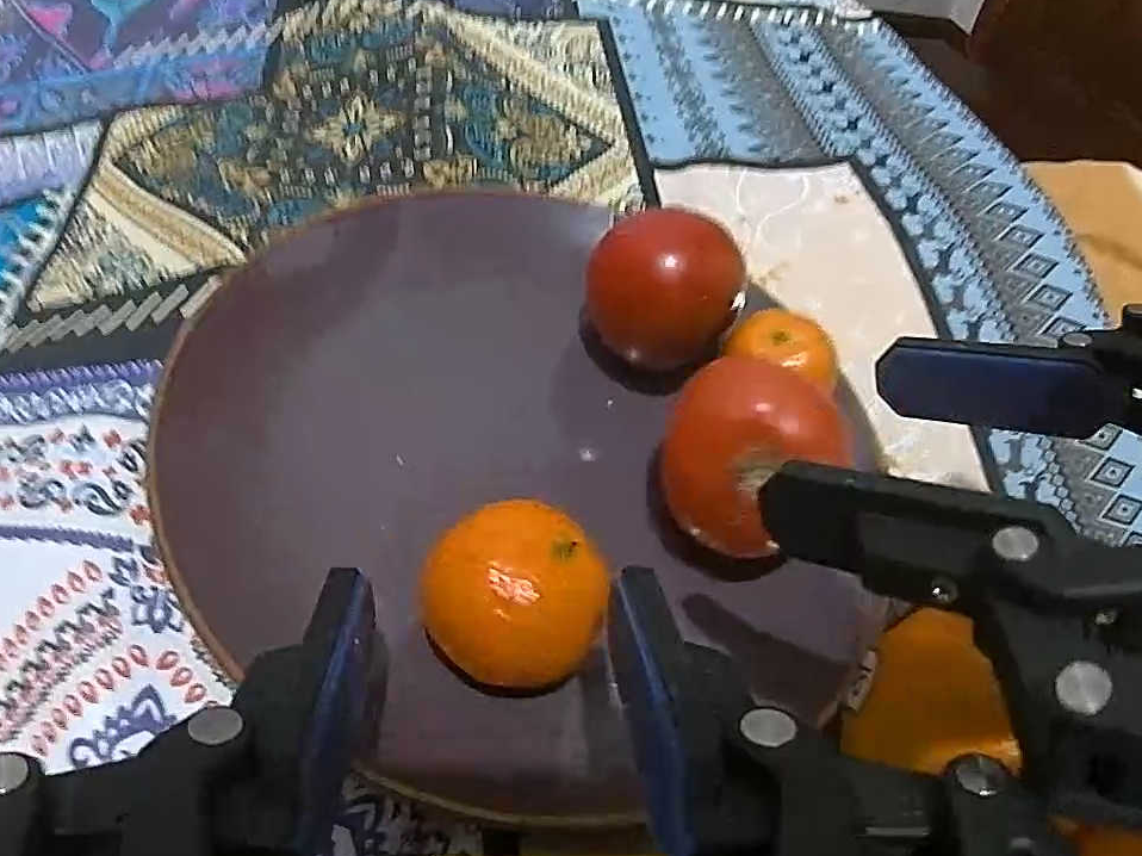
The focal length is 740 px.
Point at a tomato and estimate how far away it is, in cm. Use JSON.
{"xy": [669, 270], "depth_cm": 19.2}
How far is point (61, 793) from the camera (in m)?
0.063
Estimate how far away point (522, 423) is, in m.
0.198
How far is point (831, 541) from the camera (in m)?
0.113
